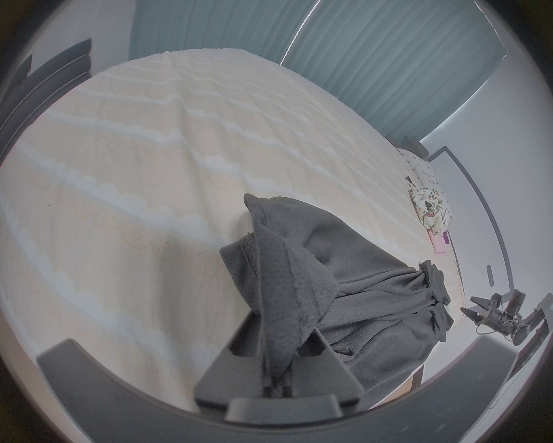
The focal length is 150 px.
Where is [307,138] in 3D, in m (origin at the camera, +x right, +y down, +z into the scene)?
(0.055, -0.145, 0.237)

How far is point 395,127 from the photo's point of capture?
3.903ft

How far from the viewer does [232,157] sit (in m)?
0.14

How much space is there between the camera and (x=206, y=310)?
0.254 ft

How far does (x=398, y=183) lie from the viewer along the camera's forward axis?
439mm

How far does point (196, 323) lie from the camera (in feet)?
0.23

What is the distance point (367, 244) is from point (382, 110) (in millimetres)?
1715

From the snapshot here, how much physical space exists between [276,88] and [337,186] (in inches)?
13.54

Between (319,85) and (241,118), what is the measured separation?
142.0 cm

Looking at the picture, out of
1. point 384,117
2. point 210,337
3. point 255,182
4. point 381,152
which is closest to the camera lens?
point 210,337

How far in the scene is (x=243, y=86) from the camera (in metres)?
0.25

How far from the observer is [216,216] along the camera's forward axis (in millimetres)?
107

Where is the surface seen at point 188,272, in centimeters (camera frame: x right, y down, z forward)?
(-5.3, 3.1, 8.2)

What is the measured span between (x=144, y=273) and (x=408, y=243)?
0.42 m

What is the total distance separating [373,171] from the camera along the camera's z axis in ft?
1.10

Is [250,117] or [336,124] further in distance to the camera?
[336,124]

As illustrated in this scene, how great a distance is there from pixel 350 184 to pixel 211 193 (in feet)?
0.70

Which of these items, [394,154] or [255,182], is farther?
[394,154]

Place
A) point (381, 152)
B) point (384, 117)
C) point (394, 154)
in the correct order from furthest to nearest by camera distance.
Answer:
1. point (384, 117)
2. point (394, 154)
3. point (381, 152)

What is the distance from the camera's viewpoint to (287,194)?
0.15 metres

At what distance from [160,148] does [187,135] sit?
1.33 inches

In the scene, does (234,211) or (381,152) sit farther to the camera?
(381,152)

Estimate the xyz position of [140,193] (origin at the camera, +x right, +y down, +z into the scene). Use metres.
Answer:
(-0.097, -0.020, 0.085)
